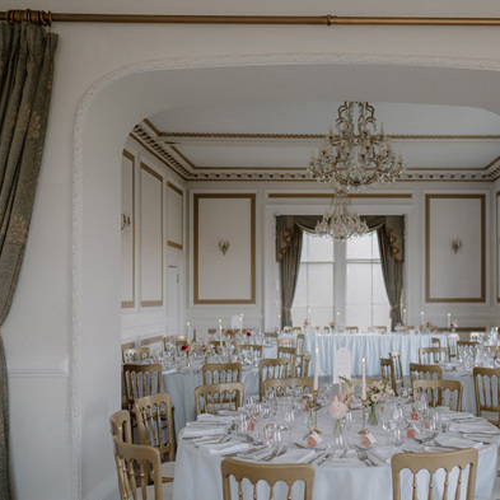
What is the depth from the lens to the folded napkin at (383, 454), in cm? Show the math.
Edges: (368, 452), (401, 451)
Actual size across the view: about 18.5 cm
Apparent size = sqrt((401 - 368)^2 + (452 - 451)^2) = 33 px
Focal length: about 590 px
Distance = focal length * actual size / apparent size = 590 * 18.5 / 33 = 330.8 cm
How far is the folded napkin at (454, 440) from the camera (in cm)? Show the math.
Edges: (435, 439), (479, 444)
Actual size across the view: about 26.5 cm
Apparent size = sqrt((479 - 435)^2 + (444 - 439)^2) = 44 px
Distance = focal length * actual size / apparent size = 590 * 26.5 / 44 = 355.3 cm
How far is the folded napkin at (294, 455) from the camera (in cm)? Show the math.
Edges: (274, 457), (315, 456)
Actual size across the view: about 22.4 cm
Apparent size = sqrt((315 - 274)^2 + (457 - 456)^2) = 41 px
Distance = focal length * actual size / apparent size = 590 * 22.4 / 41 = 322.3 cm
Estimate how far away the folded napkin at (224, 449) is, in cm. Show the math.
Edges: (203, 450), (251, 444)
Actual size across the view: about 27.7 cm
Apparent size = sqrt((251 - 203)^2 + (450 - 444)^2) = 48 px
Distance = focal length * actual size / apparent size = 590 * 27.7 / 48 = 340.5 cm
